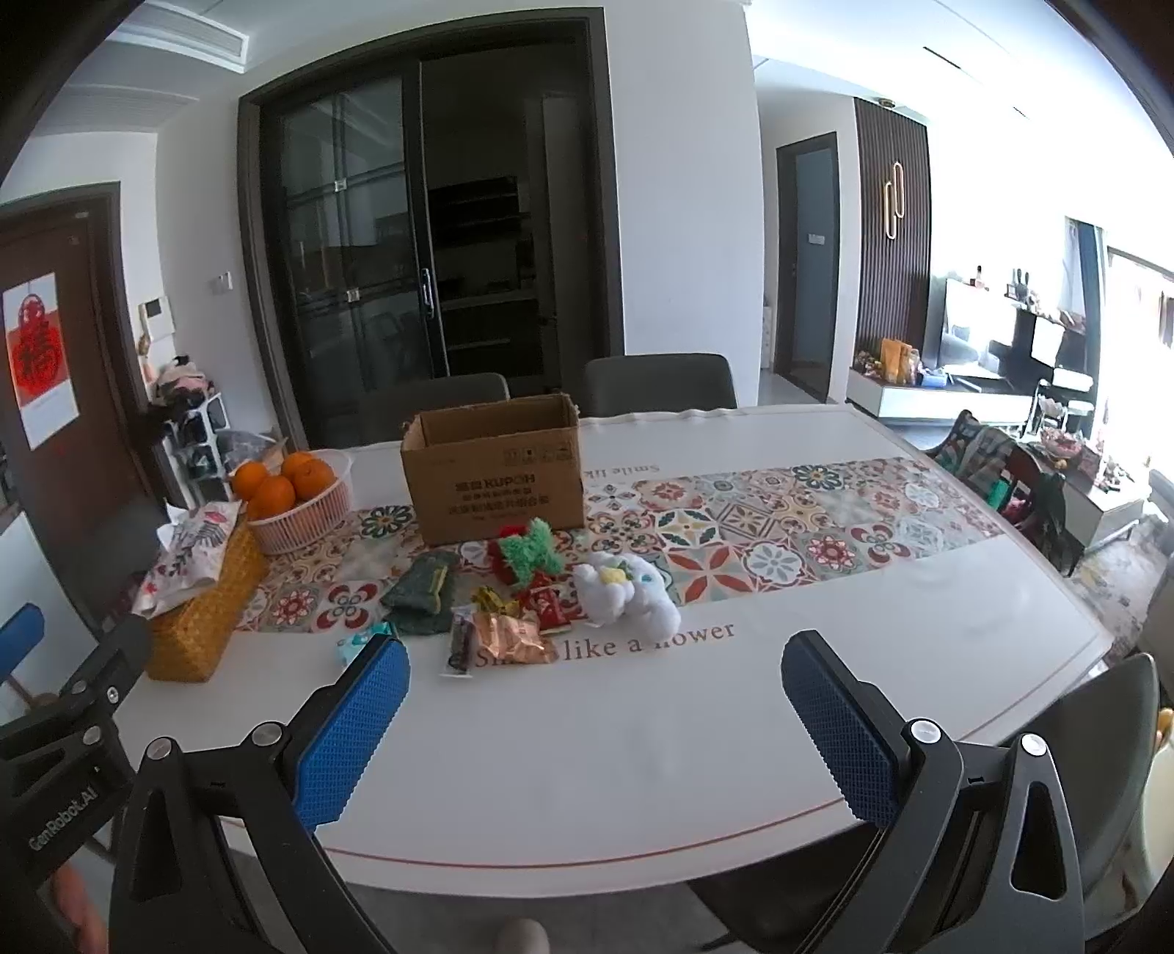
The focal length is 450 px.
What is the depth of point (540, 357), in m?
3.514
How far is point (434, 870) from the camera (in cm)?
24.9
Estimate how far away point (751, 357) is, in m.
1.772
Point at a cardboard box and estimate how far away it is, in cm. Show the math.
Pixel: (483, 468)
Edge pixels: (407, 480), (580, 459)
Size in the image = sqrt((580 - 407)^2 + (480 - 459)^2) = 174 px
Physical size ≈ 22.8 cm
Distance from the camera = focal length * physical size / size in the image = 450 * 22.8 / 174 = 59.0 cm
